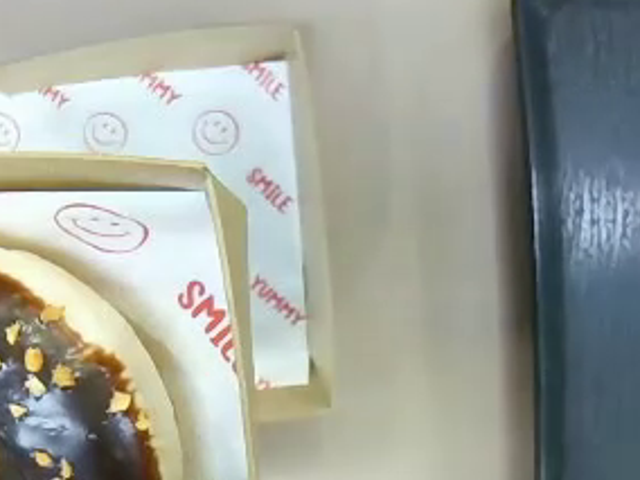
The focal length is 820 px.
Find the distance between point 77,190 and the camera.

131 millimetres

Find the distance between point 591,336 and the camera.

321 millimetres

Find the distance between point 235,30 and the camera.

317 millimetres

Find the distance between point 499,203 and the camera.

324 millimetres

Find the distance between point 32,102 and the camera.

318 millimetres

Find the distance between point 555,212 and the camera.

314 millimetres

